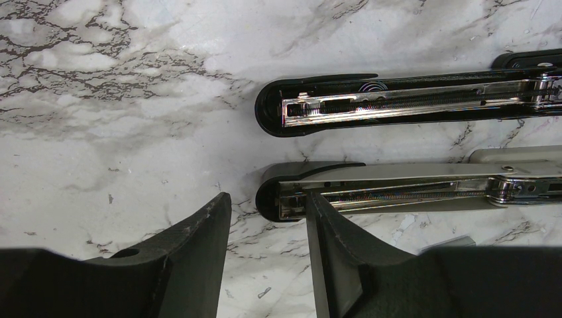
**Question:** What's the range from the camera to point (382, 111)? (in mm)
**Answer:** Roughly 140 mm from the viewpoint.

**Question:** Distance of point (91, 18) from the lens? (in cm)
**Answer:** Roughly 14 cm from the viewpoint.

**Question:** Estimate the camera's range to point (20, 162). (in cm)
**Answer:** Somewhere near 16 cm.

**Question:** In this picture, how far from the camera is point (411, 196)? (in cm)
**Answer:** Roughly 16 cm.

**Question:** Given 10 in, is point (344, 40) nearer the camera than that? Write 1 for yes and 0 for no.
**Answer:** 1

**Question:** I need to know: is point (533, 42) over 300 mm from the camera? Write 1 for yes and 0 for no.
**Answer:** 0

